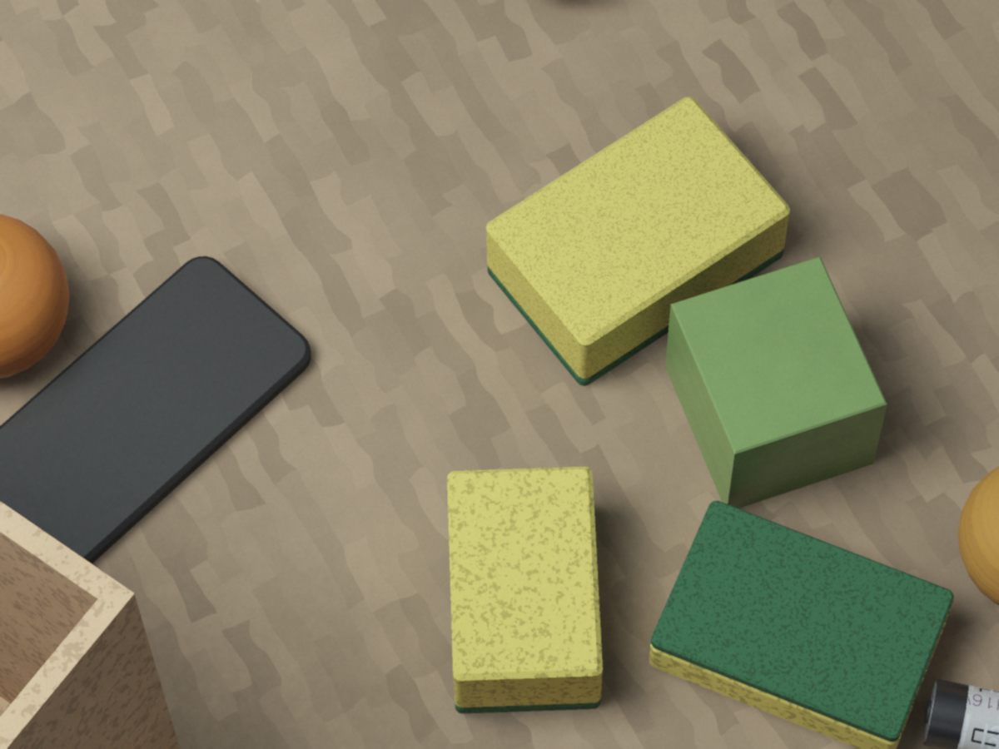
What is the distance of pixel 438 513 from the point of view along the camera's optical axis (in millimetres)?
1263

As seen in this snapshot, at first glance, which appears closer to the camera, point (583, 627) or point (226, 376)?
point (583, 627)

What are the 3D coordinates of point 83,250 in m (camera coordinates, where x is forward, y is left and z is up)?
(1.317, 0.173, 0.051)

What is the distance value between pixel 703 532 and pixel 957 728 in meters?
0.123

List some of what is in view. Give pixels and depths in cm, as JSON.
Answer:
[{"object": "battery", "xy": [961, 717], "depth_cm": 119.6}]

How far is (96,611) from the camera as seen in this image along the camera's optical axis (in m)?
1.009

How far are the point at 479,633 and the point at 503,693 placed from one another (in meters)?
0.026

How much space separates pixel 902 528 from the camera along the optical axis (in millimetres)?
1258

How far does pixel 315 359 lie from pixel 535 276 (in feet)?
0.328

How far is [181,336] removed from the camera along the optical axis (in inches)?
50.77

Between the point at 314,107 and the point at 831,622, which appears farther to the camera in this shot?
the point at 314,107

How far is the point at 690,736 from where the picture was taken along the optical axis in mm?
1220

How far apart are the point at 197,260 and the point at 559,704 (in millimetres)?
243

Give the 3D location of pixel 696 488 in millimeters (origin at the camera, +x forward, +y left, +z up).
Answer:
(1267, -79, -45)

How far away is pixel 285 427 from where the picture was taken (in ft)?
4.200

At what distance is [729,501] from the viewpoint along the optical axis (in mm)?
1252

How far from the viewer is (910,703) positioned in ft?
3.931
